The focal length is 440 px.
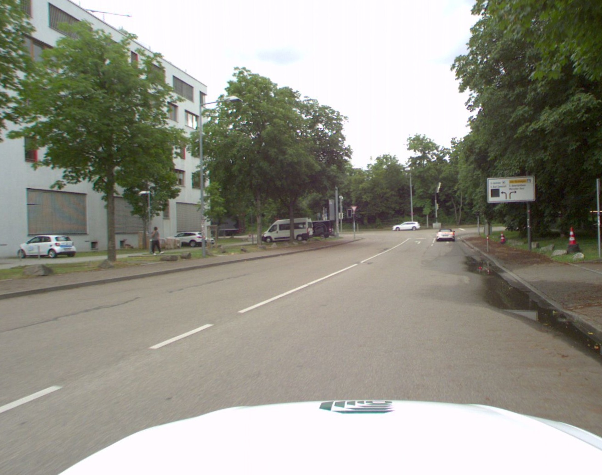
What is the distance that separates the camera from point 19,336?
23.0 feet

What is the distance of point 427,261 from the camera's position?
20.2m

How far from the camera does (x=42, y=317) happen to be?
8.41 meters

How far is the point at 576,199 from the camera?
79.2 feet

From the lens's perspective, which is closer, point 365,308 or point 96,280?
point 365,308

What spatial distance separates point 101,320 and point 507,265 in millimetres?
14578

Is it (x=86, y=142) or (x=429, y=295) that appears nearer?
(x=429, y=295)

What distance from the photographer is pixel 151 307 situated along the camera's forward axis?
9218mm

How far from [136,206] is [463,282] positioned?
3396 cm

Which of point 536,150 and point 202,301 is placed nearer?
point 202,301

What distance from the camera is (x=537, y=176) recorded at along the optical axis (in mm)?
25147

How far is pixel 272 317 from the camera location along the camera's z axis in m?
8.04

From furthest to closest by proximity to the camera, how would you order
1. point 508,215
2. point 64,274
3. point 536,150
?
point 508,215 → point 536,150 → point 64,274

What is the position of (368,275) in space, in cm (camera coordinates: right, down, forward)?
(238, 126, 1496)

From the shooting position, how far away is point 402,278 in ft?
45.5

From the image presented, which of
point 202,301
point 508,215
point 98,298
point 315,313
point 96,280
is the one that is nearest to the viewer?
point 315,313

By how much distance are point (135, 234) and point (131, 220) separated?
56.4 inches

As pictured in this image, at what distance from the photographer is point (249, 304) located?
9459mm

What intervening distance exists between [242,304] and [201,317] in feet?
5.17

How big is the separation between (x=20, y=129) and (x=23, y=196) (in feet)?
56.5

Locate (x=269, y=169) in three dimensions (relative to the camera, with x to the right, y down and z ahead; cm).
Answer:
(-213, -500, 3327)

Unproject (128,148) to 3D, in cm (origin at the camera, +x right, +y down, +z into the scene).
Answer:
(-749, -391, 2061)

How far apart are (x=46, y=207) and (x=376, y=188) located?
5386 cm
